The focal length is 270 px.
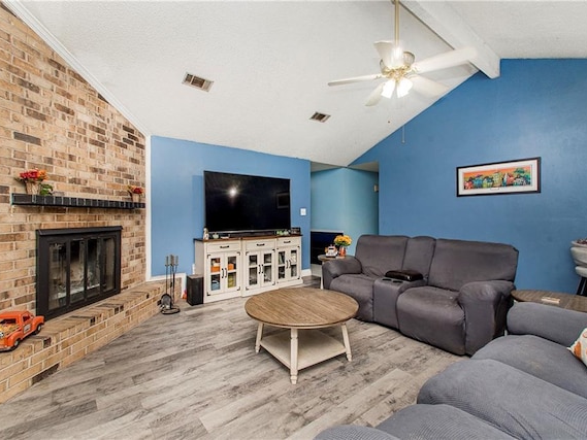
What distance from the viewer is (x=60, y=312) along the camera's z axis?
2298 mm

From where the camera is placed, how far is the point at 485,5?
240cm

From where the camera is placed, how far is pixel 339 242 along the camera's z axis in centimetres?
413

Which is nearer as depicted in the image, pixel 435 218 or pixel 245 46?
pixel 245 46

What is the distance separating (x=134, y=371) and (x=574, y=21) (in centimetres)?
459

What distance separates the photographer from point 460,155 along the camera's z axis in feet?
13.5

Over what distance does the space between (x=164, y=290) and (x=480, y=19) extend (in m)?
4.55

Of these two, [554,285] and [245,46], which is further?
[554,285]

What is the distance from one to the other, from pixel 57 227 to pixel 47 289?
20.7 inches

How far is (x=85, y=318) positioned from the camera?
7.44ft

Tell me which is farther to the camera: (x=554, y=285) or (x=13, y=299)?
(x=554, y=285)

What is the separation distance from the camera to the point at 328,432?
0.80m

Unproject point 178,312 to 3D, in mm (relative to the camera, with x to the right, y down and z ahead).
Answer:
(-1396, 1130, 3265)

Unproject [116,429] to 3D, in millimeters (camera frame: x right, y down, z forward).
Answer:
(-971, 1144, 1459)

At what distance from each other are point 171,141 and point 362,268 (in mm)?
3210

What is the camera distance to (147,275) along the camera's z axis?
144 inches

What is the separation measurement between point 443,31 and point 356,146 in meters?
2.63

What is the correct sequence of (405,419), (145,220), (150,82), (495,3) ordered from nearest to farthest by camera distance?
(405,419) → (495,3) → (150,82) → (145,220)

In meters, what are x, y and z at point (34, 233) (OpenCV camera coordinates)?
(-2.08, 0.11, 2.12)

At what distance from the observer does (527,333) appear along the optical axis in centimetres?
175

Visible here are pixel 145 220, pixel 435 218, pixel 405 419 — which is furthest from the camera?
pixel 435 218

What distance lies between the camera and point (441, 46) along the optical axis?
3.18 m

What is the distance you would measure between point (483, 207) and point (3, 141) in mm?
5178
